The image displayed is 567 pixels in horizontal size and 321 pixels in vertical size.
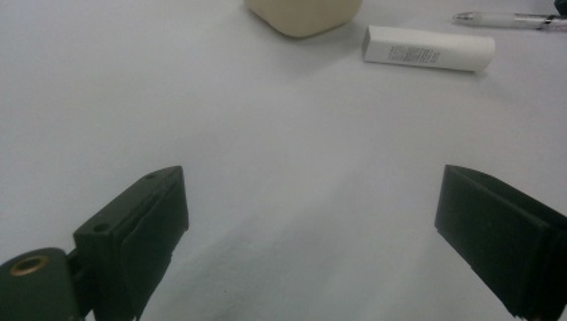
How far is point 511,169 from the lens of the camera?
0.169 meters

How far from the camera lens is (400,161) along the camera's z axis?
0.543 ft

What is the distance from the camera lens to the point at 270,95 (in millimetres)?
187

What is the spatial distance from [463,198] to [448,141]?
0.364ft

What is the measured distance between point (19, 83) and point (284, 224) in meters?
0.182

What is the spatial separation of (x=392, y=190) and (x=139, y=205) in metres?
0.125

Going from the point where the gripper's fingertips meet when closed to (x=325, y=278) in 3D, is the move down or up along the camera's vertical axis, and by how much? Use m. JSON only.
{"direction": "down", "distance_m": 0.044}

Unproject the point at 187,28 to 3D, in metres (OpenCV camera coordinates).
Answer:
(-0.074, -0.102, 0.222)

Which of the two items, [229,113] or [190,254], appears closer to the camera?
[190,254]

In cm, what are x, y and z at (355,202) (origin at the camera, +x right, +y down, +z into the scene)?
(3.6, 2.1, 14.8)

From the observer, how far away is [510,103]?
0.204 meters

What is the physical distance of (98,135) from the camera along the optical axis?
15.8cm

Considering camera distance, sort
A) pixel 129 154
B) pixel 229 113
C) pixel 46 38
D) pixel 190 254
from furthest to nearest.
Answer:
pixel 46 38, pixel 229 113, pixel 129 154, pixel 190 254

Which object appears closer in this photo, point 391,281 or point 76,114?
point 391,281

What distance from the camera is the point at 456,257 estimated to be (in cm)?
13.5

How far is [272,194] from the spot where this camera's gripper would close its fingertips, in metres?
0.037

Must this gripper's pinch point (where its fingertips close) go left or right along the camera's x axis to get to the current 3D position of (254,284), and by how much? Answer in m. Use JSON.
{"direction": "left", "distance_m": 0.022}

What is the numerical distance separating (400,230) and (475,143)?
0.278 feet

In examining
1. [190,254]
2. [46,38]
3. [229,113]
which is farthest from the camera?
[46,38]

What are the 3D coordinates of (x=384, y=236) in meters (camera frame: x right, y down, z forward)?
(0.048, 0.036, 0.139)

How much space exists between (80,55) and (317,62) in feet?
0.533

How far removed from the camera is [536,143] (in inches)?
7.20

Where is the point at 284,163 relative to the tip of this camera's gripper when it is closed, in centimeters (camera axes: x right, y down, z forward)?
(-0.9, -0.6, 4.4)

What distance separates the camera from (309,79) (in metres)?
0.200

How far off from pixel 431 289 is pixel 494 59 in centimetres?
20.7

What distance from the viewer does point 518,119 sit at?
0.195m

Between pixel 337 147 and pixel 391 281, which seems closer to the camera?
pixel 391 281
